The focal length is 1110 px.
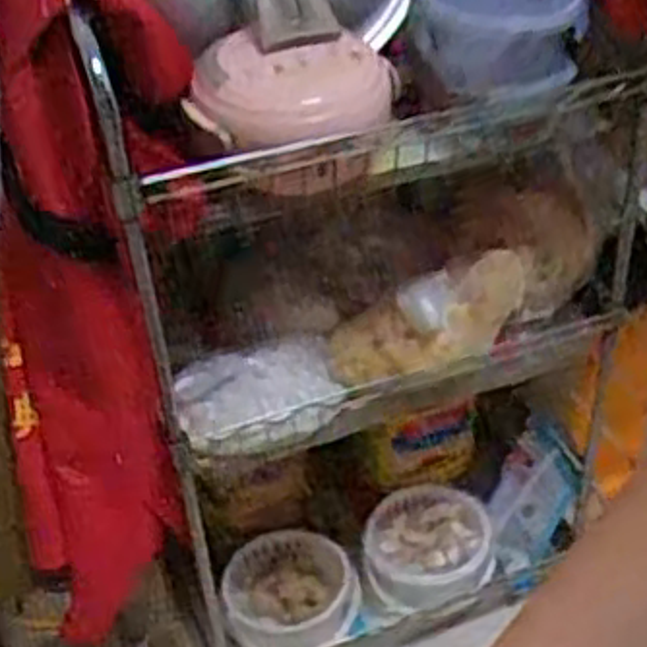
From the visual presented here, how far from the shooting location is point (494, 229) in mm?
1041

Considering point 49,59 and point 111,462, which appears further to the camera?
point 111,462

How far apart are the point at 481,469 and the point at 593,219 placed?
401 mm

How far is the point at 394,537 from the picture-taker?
1301mm

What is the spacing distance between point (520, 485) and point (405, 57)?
0.551 metres

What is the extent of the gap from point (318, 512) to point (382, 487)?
0.083 metres

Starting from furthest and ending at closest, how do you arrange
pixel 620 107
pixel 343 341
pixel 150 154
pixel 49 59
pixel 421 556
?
1. pixel 421 556
2. pixel 343 341
3. pixel 620 107
4. pixel 150 154
5. pixel 49 59

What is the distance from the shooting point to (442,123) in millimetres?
852

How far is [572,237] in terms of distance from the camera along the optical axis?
3.533 feet

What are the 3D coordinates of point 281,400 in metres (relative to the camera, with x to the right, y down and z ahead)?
(-0.036, 0.069, 1.000)

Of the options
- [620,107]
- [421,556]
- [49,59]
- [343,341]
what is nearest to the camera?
[49,59]

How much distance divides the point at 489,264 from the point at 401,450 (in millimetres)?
320

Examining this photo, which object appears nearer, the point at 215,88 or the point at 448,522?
the point at 215,88

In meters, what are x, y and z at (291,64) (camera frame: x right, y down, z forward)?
(-0.022, -0.188, 0.835)

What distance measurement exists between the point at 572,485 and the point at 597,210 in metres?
0.380

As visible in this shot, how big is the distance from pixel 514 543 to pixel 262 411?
1.409 ft

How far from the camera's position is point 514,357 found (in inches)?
40.75

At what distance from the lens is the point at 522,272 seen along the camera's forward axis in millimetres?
1076

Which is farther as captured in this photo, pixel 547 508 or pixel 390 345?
pixel 547 508

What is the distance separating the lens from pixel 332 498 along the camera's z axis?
1278mm

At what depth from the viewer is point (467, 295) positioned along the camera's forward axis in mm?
1051

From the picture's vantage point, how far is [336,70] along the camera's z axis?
32.95 inches

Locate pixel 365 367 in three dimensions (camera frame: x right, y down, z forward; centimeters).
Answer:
(3.8, 3.9, 99.2)
